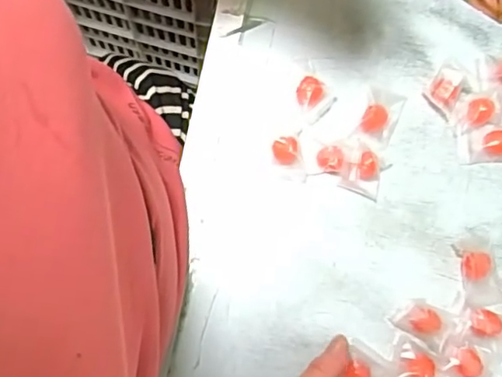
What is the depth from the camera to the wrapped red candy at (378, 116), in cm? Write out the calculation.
Edge pixels: (389, 91), (370, 139)
True span across the view ≈ 4.2 cm
Span in the image = √((389 - 370)² + (139 - 91)²) = 52 px
Focal length ≈ 550 px
Depth = focal length · true span / span in the image = 550 · 4.2 / 52 = 44.4 cm
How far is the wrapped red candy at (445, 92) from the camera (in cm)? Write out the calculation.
Edge pixels: (459, 69), (437, 110)
True span across the view ≈ 3.8 cm
Span in the image = √((459 - 437)² + (110 - 69)²) = 47 px
Depth = focal length · true span / span in the image = 550 · 3.8 / 47 = 44.5 cm
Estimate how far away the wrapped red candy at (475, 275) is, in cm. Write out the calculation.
Edge pixels: (470, 237), (484, 305)
True span across the view ≈ 5.3 cm
Span in the image = √((484 - 470)² + (305 - 237)²) = 69 px
Depth = focal length · true span / span in the image = 550 · 5.3 / 69 = 42.2 cm
